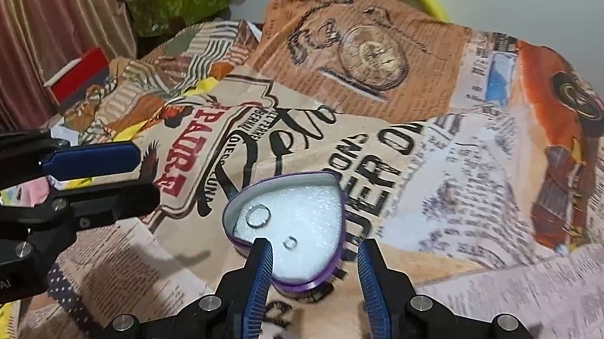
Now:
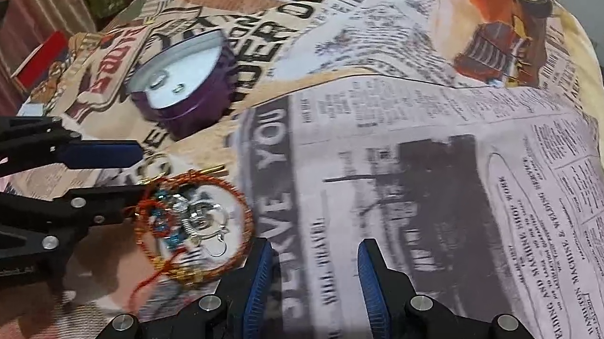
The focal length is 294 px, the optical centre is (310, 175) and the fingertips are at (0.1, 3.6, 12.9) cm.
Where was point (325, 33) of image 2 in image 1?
[428, 182]
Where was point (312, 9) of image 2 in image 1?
[412, 143]
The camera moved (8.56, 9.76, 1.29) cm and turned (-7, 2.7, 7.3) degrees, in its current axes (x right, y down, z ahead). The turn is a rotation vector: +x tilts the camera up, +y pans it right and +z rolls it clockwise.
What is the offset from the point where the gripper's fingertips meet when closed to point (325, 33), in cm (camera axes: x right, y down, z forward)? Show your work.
Match in image 1: (428, 182)
Lens distortion: too large to triangulate
Depth ~ 26.2 cm
Right of the camera ~ 1.4 cm
Down from the camera ~ -13.9 cm
From the fingertips = (right, down, depth) - fingertips = (1.4, -13.9, 26.2) - (0.1, 3.6, 12.9) = (1.3, -17.5, 13.3) cm
Between the fingers? no
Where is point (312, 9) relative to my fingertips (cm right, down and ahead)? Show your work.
Match in image 1: (412, 143)
Lens distortion: too large to triangulate
Depth ~ 28.4 cm
Right of the camera ~ 0.2 cm
Down from the camera ~ -18.1 cm
From the fingertips = (right, down, depth) - fingertips = (0.2, -18.1, 28.4) - (0.1, 3.6, 12.9) = (0.1, -21.7, 15.5) cm
Between the fingers? no
